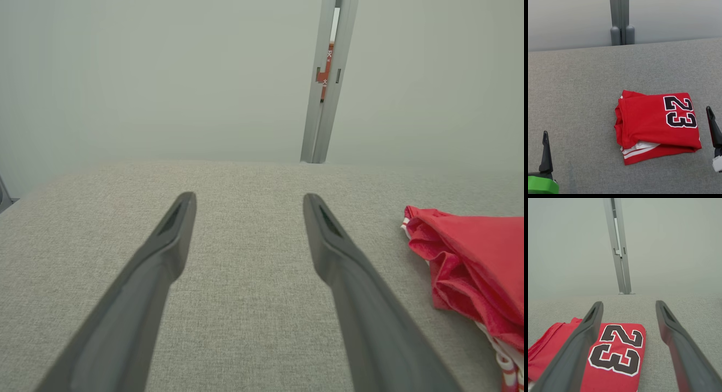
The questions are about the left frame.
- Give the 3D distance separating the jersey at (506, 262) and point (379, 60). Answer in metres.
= 0.599
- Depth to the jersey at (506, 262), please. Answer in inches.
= 9.2
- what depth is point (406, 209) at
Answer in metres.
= 0.323
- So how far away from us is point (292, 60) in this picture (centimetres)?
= 66.0
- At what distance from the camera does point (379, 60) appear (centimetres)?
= 67.2
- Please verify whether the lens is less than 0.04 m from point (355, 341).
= Nope.
